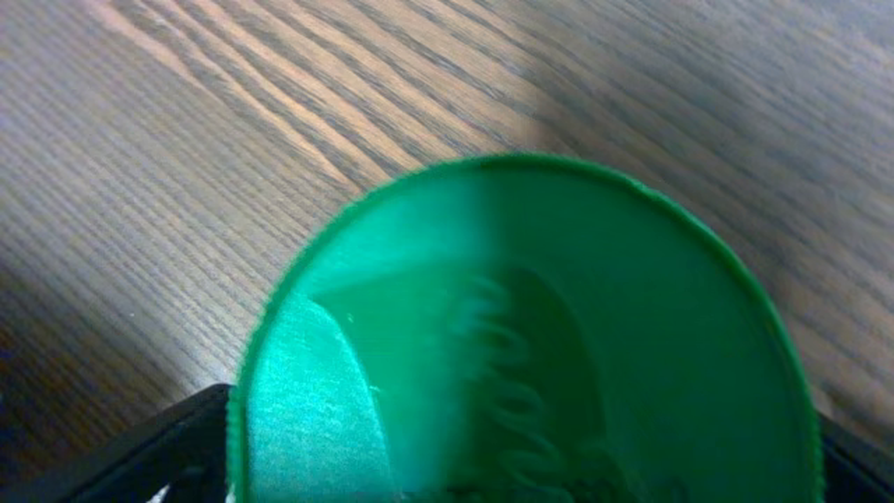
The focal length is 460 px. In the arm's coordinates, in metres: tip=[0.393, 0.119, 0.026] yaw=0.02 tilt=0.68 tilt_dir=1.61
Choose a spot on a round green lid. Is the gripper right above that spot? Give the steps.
Round green lid: pixel (520, 348)
Going straight down, the gripper lands at: (446, 412)
Offset right in the image ≈ 0.009 m
Offset up in the image ≈ 0.012 m
Image right, in the arm's axes = (cos(yaw), sin(yaw)) = (cos(0.02), sin(0.02)) = (1.000, 0.020)
Image up, in the arm's axes = (-sin(yaw), cos(yaw)) = (-0.020, 1.000)
Move = offset right × image right + offset up × image up = 0.009 × (1.000, 0.020) + 0.012 × (-0.020, 1.000) = (0.009, 0.012) m
Goal = tip + move = (0.393, 0.119) + (0.009, 0.012) = (0.402, 0.131) m
Distance to move = √(0.009² + 0.012²) = 0.015 m
Lined up (within 0.02 m)? 0.015 < 0.02, so yes
